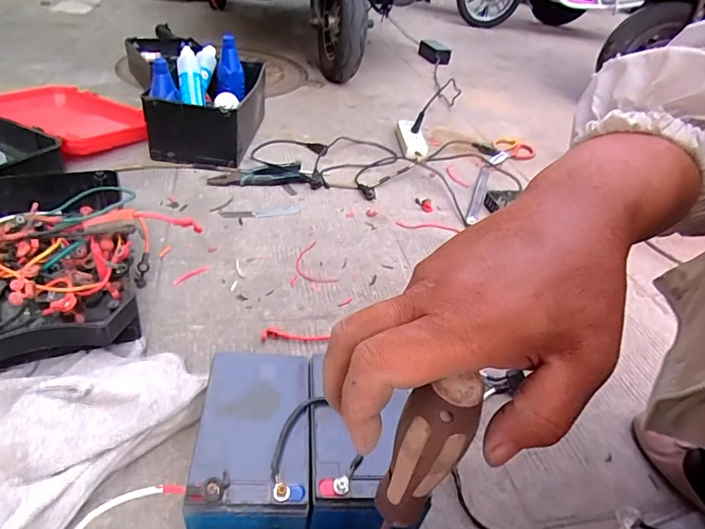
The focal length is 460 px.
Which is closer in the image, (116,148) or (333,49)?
(116,148)

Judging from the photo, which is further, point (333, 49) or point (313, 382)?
point (333, 49)

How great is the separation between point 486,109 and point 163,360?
4.019 feet

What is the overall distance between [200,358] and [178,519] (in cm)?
19.5

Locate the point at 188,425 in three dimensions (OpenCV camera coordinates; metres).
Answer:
(-0.180, 0.176, 0.494)

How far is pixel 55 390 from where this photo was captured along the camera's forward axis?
1.423ft

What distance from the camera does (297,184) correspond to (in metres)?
0.91

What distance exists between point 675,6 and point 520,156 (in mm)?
718

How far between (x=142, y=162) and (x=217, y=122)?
0.19 meters

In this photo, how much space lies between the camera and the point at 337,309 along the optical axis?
2.243ft

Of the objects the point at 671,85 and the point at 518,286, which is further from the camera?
the point at 671,85

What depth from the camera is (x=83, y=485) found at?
0.41 m

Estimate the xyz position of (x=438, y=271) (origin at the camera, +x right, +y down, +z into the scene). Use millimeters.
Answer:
(39, 3, 211)

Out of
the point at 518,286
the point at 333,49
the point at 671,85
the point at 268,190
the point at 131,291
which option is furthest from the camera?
the point at 333,49

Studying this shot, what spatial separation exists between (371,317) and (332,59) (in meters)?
1.33

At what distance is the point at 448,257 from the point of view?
0.22 meters

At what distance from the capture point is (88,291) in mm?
546

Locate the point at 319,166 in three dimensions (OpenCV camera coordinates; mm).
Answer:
(-73, -212, 991)

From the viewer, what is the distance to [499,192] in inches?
37.17

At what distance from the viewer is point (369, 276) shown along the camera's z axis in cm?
74.3

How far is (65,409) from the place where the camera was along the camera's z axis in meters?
0.43

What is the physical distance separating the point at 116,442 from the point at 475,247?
395mm

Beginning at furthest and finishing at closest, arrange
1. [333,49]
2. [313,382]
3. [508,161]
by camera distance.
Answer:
[333,49] > [508,161] > [313,382]
